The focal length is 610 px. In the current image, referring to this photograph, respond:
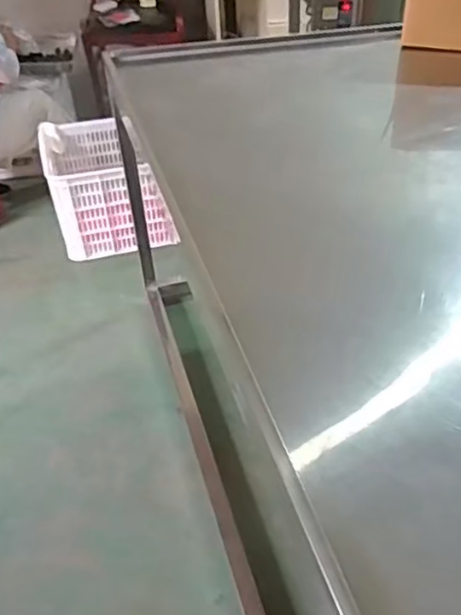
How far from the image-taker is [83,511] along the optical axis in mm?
1327

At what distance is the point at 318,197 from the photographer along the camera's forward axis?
99.8cm

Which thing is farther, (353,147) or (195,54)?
(195,54)

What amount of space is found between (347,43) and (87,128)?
3.304ft

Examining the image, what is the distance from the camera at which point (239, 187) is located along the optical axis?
1013 mm

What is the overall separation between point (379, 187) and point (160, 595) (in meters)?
0.874

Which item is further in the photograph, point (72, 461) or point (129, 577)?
point (72, 461)

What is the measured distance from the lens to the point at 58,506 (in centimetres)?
133.9

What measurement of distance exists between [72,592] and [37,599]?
65 mm

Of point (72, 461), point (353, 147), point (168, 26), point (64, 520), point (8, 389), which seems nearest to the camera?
point (353, 147)

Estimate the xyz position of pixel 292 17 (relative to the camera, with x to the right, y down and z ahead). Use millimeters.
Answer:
(266, -1211, 2621)

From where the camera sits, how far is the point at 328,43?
5.346ft

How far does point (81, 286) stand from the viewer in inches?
83.91

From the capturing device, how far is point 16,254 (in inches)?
83.03

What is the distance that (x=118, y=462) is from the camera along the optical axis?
56.16 inches

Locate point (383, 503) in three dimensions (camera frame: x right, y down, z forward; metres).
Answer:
(0.150, 0.191, 0.580)

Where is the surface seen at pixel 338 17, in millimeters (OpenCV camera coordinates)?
(417, -1104, 2373)

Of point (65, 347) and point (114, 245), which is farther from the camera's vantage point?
point (114, 245)

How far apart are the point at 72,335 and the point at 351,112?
0.991 m

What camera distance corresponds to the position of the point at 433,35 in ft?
4.776

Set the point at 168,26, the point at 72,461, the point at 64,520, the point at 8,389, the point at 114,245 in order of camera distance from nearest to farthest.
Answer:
the point at 64,520 < the point at 72,461 < the point at 8,389 < the point at 114,245 < the point at 168,26

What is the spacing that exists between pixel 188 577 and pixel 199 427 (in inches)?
14.26

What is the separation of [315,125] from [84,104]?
174.1cm
